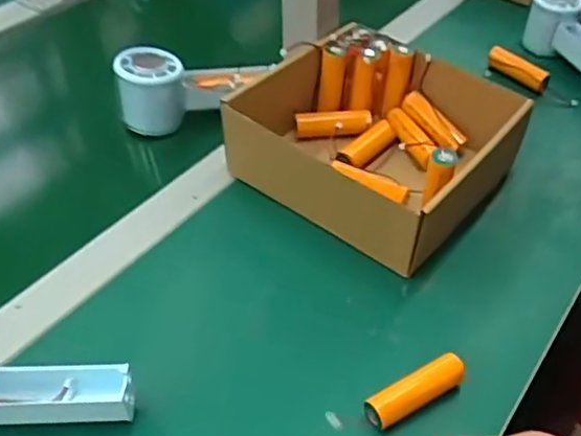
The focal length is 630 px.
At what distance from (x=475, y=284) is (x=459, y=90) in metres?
0.197

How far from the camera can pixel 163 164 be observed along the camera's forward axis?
0.650 meters

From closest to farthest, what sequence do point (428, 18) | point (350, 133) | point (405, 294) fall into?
point (405, 294) < point (350, 133) < point (428, 18)

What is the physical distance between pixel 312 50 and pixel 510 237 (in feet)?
0.776

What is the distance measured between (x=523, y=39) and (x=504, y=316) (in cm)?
42.2

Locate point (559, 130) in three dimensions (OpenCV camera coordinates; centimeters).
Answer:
(27.5, -8.9, 63.0)

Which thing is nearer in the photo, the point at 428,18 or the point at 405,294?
the point at 405,294

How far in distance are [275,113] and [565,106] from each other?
0.316m

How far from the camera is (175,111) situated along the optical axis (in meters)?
0.615

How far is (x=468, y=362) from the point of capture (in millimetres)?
437

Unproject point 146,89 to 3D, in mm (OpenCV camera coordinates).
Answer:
(-122, -109, 595)

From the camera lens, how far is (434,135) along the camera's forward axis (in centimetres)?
58.9

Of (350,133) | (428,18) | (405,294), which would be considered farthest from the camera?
(428,18)

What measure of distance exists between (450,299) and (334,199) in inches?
4.66

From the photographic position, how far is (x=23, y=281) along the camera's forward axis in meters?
1.031

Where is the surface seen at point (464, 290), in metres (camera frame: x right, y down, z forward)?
(0.136, 0.056, 0.476)

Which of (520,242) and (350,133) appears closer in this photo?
(520,242)

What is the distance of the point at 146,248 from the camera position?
1.689 feet

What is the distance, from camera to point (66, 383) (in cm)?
39.4

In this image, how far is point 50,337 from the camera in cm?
46.2

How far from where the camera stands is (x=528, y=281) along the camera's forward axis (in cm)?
48.5

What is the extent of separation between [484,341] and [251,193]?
0.234 meters

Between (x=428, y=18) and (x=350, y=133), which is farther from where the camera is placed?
(x=428, y=18)
